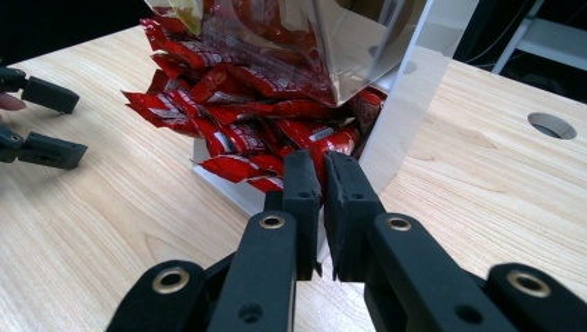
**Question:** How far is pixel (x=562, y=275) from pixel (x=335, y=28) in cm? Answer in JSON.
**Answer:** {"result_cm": 25.4}

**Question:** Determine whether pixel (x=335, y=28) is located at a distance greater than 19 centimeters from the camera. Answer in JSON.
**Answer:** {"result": false}

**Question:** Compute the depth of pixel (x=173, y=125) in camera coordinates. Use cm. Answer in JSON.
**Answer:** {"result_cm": 14.7}

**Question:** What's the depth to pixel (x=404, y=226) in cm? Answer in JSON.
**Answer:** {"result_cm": 7.3}

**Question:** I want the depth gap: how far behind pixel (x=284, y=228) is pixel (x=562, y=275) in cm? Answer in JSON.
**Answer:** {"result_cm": 14.7}

